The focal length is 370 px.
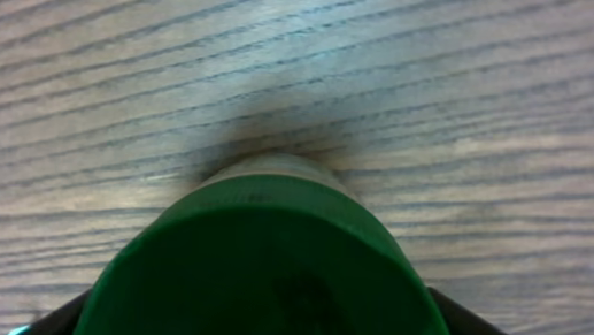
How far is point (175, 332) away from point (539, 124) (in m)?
0.139

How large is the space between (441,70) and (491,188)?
0.047 metres

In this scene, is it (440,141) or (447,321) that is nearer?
(447,321)

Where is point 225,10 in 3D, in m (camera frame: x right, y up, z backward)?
(-0.026, 0.057, -0.134)

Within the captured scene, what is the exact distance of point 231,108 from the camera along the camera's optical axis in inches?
5.43

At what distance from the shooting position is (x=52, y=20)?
0.437ft

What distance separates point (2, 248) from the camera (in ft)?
0.469

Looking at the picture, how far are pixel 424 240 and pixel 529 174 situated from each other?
44 mm

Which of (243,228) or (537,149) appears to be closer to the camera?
(243,228)

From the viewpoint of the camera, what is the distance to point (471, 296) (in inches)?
5.78

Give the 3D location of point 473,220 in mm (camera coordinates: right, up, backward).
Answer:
(66, -20, -144)

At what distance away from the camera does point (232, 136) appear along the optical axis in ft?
0.456

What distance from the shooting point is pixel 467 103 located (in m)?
0.139

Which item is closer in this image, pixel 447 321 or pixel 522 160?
pixel 447 321

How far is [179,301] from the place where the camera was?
0.238 feet

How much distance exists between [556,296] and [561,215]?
0.102 feet

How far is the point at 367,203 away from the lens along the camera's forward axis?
0.467ft

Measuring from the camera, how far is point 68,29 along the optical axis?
134 mm

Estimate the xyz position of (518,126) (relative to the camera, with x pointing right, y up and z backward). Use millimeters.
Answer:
(79, 15, -140)

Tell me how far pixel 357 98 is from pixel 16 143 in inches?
5.26

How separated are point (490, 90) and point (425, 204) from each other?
0.047m
